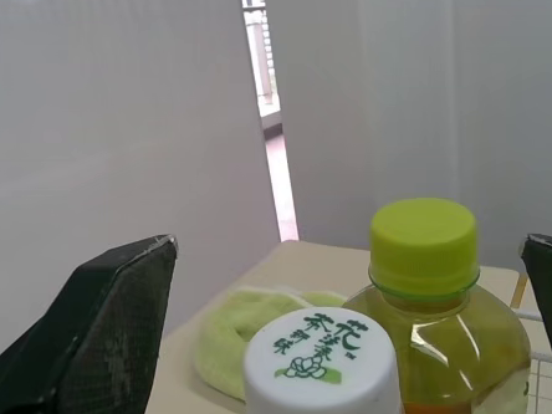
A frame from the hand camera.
### How do the point at column 419, row 93 and the point at column 378, row 327 compare, which is closer to the camera?
point at column 378, row 327

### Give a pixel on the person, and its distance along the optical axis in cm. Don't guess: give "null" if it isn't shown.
null

### Depth of the point at column 148, row 61 from the viewer? Answer in cm.
66.3

### Where in the image do you see the white cap, and how far from the camera (in cm)? Don't guess: give "null" if it isn't shown.
column 325, row 395, 7.6 cm

